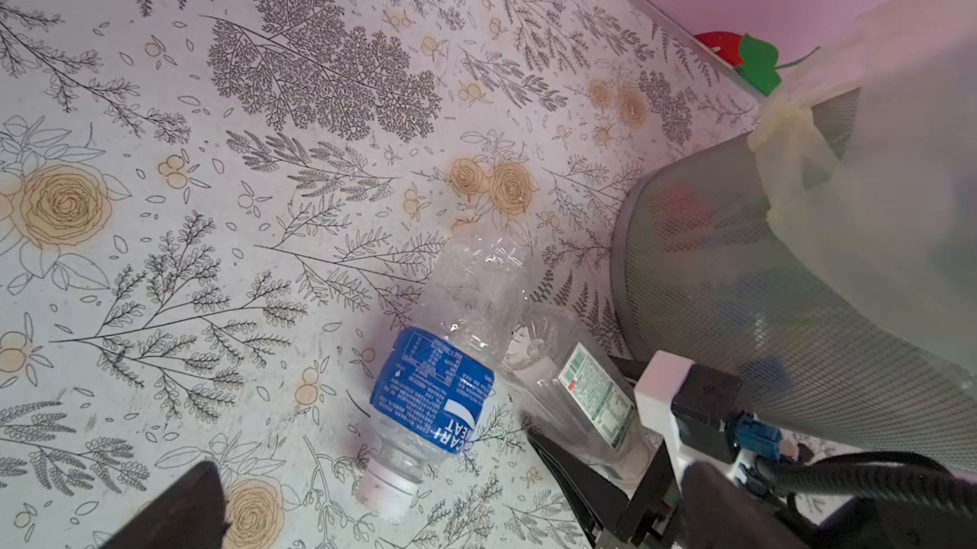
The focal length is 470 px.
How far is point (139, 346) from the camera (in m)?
0.246
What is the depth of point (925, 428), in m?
0.242
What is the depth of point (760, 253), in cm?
29.3
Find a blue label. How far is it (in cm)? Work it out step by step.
Position in the image: (431, 388)
Endpoints: (386, 361), (479, 416)
Span in pixels = sqrt((479 - 386)**2 + (416 - 361)**2) = 108 px
Physical span ~ 6.0 cm
Distance from the camera = focal length * physical span / span in pixels = 470 * 6.0 / 108 = 26.1 cm
